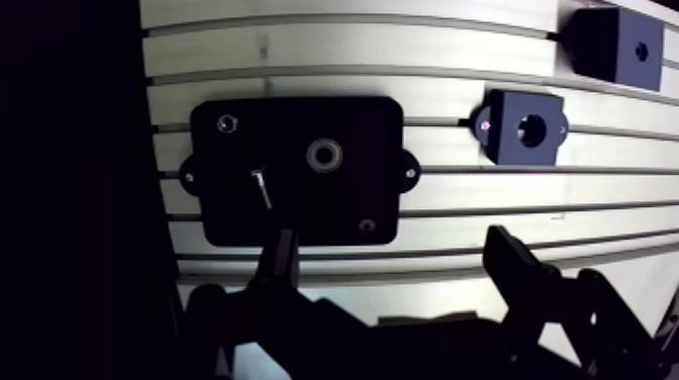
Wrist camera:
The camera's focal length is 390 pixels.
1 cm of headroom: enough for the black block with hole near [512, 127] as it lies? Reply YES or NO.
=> NO
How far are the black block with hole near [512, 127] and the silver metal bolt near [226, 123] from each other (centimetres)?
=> 27.6 cm
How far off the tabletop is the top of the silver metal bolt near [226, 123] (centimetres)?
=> 1.7 cm
